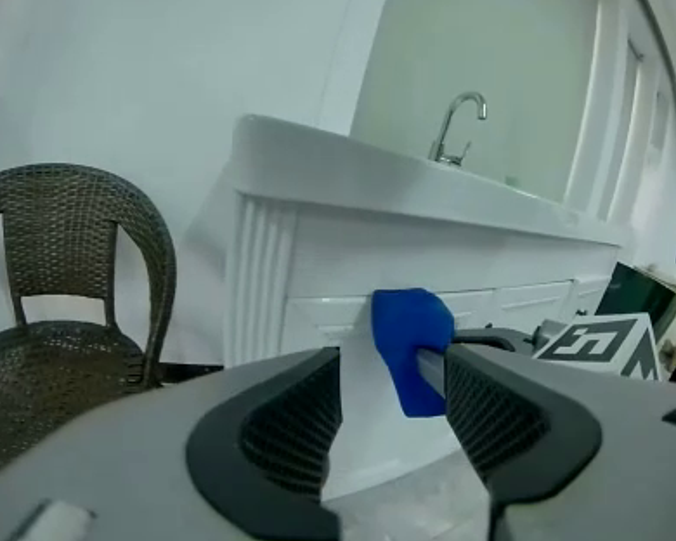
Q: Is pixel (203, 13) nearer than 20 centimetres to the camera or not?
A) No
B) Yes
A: A
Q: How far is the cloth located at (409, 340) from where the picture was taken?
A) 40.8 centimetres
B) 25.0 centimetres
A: B
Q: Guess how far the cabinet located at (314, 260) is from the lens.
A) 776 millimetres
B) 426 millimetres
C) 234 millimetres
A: C
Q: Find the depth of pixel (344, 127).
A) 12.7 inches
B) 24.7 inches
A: B
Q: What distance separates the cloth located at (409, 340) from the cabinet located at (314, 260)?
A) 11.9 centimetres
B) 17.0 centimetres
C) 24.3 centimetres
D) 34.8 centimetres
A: A
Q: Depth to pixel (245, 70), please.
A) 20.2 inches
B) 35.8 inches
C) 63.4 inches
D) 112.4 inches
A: A
